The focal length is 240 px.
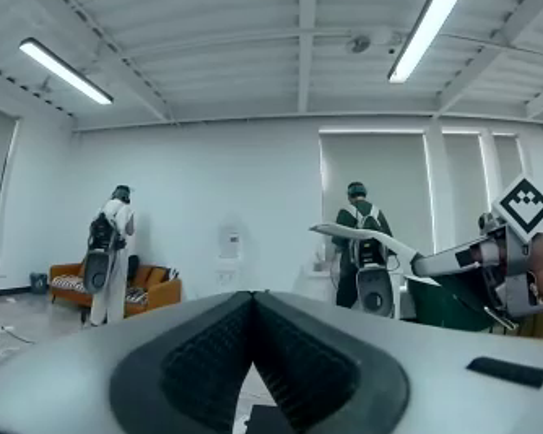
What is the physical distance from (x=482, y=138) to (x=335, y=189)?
9.026 ft

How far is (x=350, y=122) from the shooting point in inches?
131.83

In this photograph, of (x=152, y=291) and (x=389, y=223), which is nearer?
(x=152, y=291)

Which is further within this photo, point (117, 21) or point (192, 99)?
point (192, 99)

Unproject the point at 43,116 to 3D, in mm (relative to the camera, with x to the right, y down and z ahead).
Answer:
(-3777, -1489, 2857)

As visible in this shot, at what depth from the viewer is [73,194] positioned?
3.548 m

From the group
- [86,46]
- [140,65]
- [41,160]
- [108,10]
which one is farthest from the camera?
[41,160]

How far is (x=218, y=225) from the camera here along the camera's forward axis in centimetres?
309.7

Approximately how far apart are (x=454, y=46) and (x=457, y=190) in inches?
86.24

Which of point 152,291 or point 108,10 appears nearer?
point 108,10

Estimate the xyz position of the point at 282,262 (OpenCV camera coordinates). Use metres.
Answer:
(0.141, 0.610, 3.300)

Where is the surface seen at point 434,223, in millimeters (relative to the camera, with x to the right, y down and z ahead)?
(2364, 167, 3246)

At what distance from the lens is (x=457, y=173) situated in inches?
129.47

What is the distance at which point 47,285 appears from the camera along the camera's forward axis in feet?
10.239

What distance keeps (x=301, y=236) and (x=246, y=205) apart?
859 millimetres

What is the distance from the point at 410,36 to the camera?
147.7 cm

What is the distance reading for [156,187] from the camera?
3467mm

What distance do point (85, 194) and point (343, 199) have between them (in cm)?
417.2

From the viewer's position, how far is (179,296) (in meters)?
3.331

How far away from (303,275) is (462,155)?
3.125m

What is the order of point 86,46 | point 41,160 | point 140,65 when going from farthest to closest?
point 41,160
point 140,65
point 86,46

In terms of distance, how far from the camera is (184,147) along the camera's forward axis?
11.382ft

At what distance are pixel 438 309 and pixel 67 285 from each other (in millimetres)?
4546
